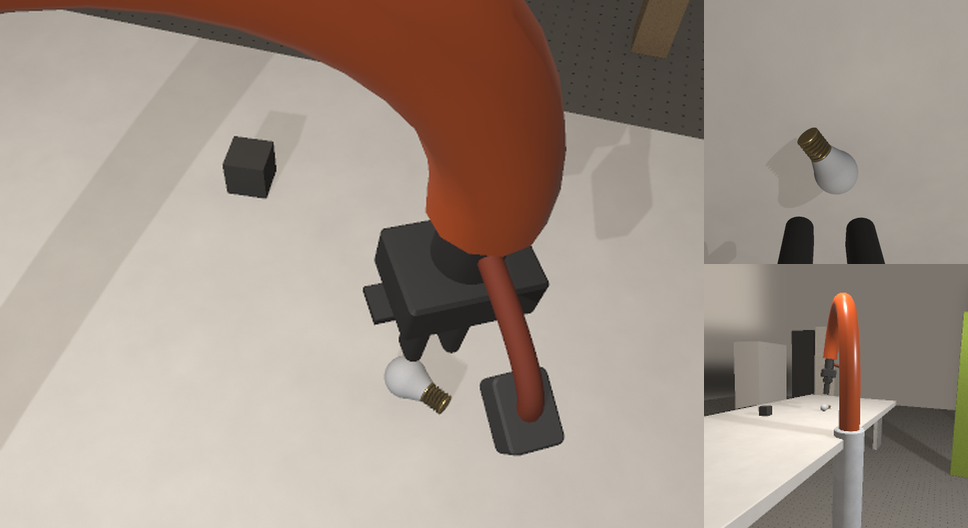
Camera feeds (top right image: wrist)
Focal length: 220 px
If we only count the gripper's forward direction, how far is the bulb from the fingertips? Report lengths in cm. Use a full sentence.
The approach-axis offset between the TCP and the bulb is 4.9 cm.
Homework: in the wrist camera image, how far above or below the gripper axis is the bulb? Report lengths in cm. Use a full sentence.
For the arm to point straight at the bulb, its up/down shift in the gripper's own frame is 1.1 cm up.
